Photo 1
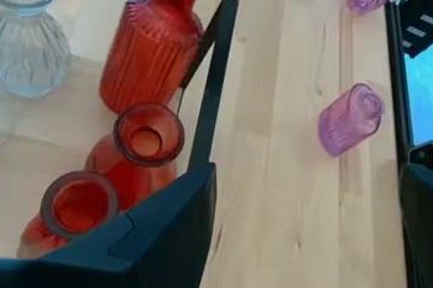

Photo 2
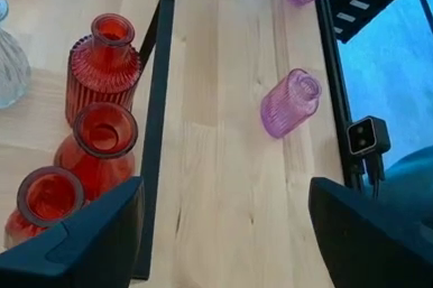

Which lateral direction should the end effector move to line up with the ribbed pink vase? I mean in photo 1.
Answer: Right
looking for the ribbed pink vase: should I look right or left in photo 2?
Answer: Right
